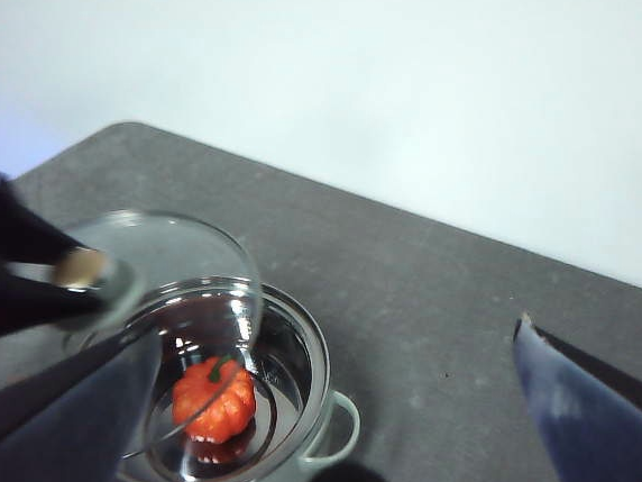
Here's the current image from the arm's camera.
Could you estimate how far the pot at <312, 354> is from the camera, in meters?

0.492 meters

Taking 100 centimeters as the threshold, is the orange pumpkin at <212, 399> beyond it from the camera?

No

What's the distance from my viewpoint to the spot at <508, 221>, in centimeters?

79.8 centimeters

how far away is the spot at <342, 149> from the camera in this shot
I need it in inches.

34.2 inches

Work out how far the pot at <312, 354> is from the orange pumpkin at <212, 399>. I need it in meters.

0.100 meters

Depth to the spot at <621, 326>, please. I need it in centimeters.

69.2 centimeters

